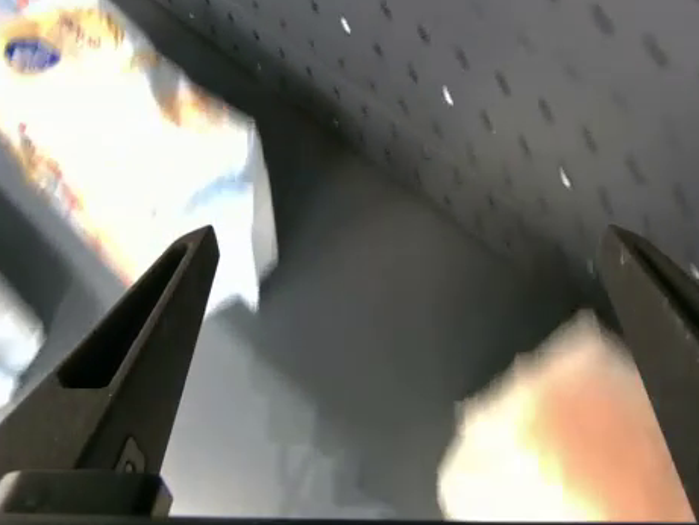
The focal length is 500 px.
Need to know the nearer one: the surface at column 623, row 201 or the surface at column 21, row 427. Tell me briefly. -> The closer one is the surface at column 21, row 427.
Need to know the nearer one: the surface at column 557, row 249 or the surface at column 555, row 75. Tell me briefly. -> The closer one is the surface at column 555, row 75.
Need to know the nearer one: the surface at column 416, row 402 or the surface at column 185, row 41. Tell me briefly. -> The closer one is the surface at column 416, row 402.
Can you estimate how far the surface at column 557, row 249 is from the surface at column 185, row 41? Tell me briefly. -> Just about 32 cm.
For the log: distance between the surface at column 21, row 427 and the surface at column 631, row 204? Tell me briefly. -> Approximately 27 cm.
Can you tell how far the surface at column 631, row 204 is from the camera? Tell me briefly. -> Depth: 25 cm.
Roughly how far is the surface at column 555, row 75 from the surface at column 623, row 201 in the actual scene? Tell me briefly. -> About 7 cm apart.
